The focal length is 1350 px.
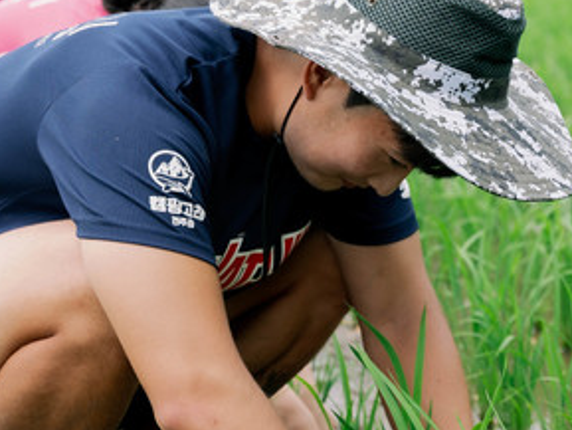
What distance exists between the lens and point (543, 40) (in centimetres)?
643

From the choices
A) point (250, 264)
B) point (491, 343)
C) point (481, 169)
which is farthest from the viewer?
point (491, 343)

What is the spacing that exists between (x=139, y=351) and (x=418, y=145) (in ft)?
1.31

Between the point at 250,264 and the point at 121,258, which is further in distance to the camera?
the point at 250,264

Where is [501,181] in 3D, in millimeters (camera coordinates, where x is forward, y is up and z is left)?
(1535, 38, -246)

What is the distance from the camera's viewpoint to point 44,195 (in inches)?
71.3

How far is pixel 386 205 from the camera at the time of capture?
74.9 inches

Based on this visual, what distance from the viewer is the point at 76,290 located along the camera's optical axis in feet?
5.46

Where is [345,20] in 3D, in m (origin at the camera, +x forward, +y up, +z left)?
(1.61, 0.23, -0.07)

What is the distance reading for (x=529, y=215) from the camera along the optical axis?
317cm

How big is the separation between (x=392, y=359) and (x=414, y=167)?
289mm

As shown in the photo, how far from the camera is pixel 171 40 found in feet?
5.68

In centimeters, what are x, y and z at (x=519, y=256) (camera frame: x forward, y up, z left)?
(279, -9, -49)

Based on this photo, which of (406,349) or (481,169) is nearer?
(481,169)

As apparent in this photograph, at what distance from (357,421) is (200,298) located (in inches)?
22.6

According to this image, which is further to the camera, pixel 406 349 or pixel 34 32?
pixel 34 32

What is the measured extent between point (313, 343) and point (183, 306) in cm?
59

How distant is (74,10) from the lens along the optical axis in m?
2.73

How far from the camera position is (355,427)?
1.92m

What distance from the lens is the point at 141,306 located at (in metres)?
1.54

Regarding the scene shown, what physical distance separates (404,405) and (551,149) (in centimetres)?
37

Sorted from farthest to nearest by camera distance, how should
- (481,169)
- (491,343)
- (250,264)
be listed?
(491,343)
(250,264)
(481,169)

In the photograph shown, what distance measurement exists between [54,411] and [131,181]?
0.35 meters
